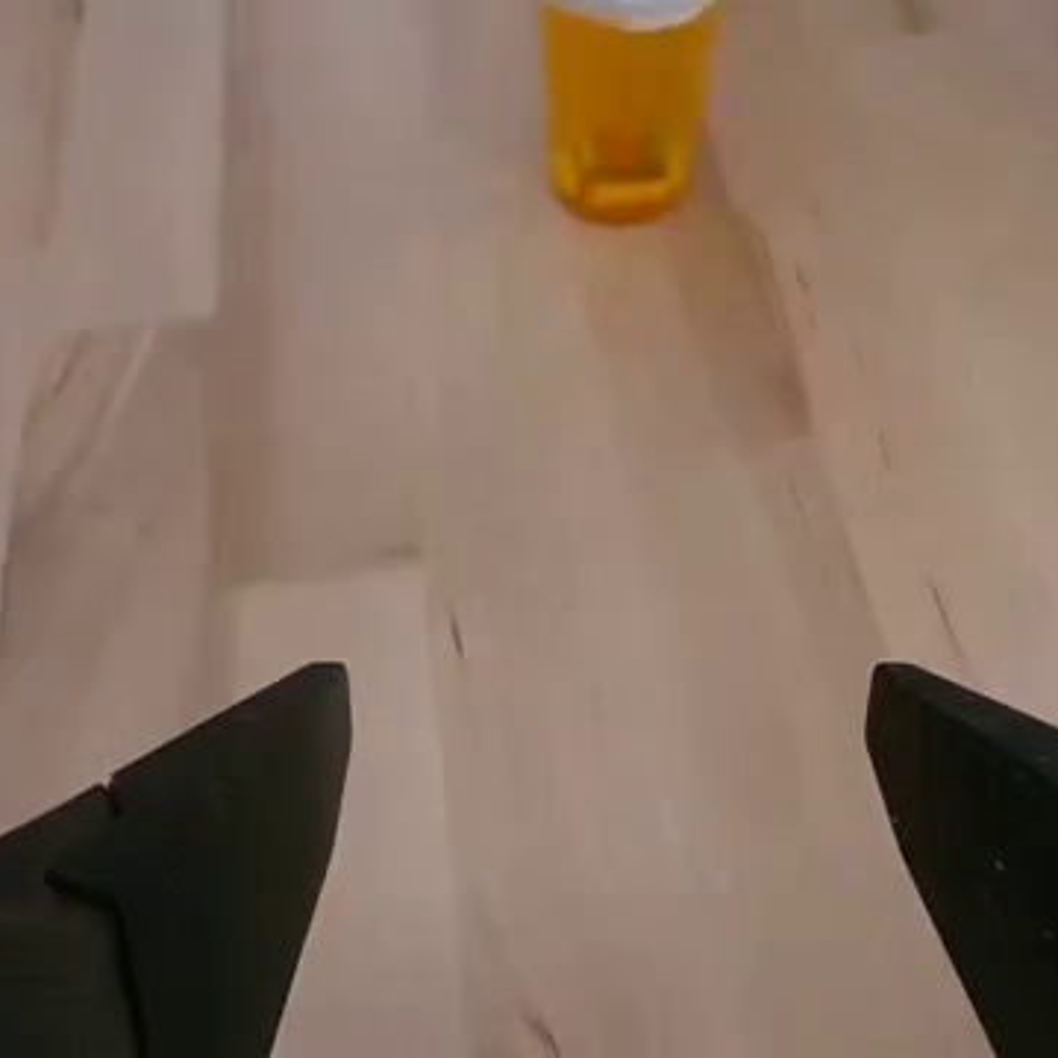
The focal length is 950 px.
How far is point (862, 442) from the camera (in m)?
0.219
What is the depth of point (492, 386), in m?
0.229
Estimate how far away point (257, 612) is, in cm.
20.2
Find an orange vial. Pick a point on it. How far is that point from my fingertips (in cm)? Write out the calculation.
Where the fingertips would meet: at (623, 692), depth ~ 10.9 cm
Orange vial: at (627, 45), depth ~ 20.4 cm
Forward = object depth - fingertip depth = 20.4 - 10.9 = 9.5 cm
Right of the fingertips ~ 1.0 cm
Down from the fingertips ~ -12.3 cm
Straight-line distance = sqrt(forward**2 + right**2 + down**2) = sqrt(9.5**2 + 1.0**2 + (-12.3)**2) = 15.6 cm
